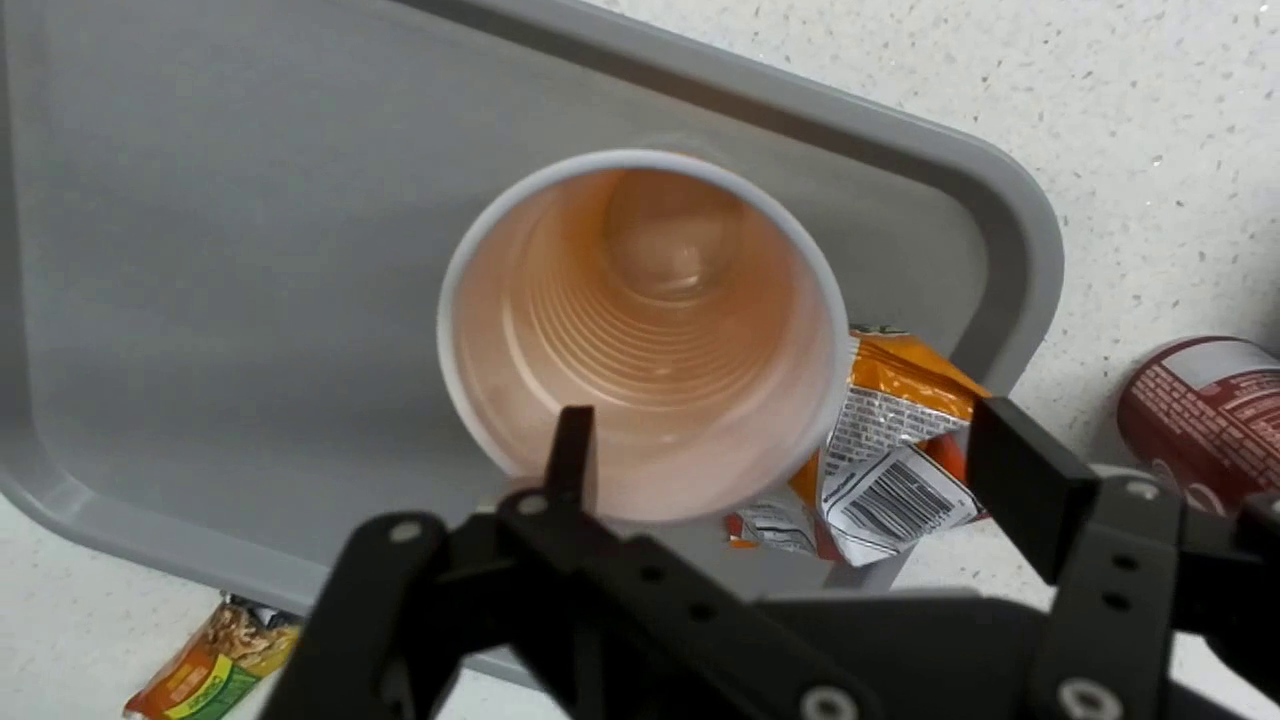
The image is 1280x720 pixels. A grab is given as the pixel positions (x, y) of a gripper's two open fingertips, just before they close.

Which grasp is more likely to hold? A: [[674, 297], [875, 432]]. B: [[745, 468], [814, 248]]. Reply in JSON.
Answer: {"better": "A", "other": "finger_hits_object"}

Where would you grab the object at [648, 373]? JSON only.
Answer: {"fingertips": [[448, 148], [574, 451]]}

